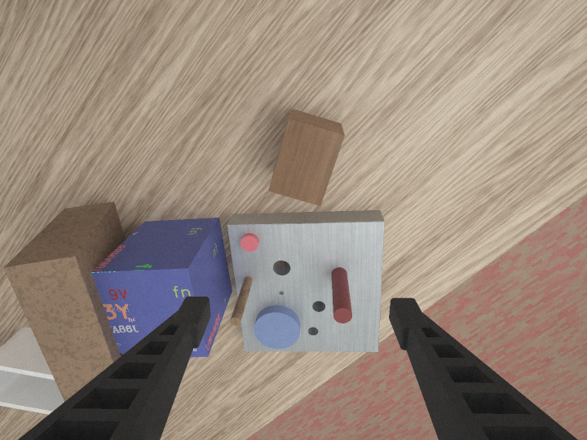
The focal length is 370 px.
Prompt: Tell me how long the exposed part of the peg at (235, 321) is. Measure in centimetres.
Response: 6.3 cm.

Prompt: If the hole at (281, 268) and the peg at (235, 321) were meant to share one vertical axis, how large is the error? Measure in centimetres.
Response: 3.7 cm.

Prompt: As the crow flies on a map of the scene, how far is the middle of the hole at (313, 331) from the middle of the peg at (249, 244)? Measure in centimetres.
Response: 12.2 cm.

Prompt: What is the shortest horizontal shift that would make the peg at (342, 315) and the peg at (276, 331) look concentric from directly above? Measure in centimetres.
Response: 8.8 cm.

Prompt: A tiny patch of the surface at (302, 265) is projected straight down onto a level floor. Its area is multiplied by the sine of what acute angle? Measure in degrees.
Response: 90°.

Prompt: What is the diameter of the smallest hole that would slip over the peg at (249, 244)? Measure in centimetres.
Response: 1.7 cm.

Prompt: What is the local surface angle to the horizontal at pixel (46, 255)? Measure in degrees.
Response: 90°.

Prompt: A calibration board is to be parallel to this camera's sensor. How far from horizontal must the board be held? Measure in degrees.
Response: 24°.

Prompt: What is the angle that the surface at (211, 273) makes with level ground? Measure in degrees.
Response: 90°.

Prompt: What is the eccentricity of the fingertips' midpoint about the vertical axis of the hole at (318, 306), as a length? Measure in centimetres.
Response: 15.4 cm.

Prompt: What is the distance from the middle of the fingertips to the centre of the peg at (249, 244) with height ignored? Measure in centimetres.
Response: 9.8 cm.

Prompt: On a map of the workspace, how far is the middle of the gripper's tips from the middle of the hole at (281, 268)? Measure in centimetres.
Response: 11.2 cm.

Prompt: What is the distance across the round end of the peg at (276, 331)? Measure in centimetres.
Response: 4.7 cm.

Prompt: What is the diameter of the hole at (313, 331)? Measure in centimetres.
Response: 1.1 cm.

